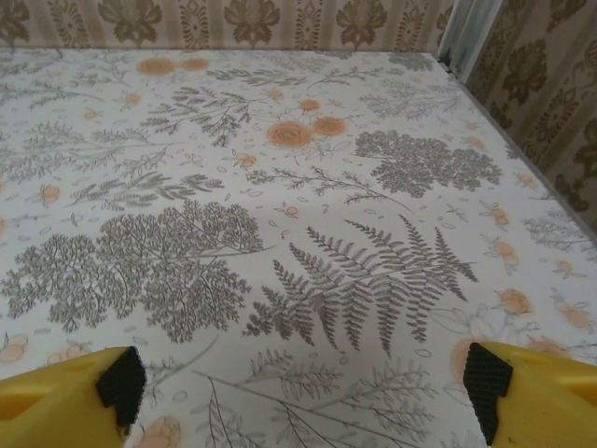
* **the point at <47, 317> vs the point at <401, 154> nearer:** point at <47, 317>
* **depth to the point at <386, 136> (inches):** 13.5
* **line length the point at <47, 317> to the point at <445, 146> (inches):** 13.3
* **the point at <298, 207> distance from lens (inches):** 10.8
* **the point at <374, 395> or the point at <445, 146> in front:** point at <374, 395>
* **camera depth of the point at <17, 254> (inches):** 8.9
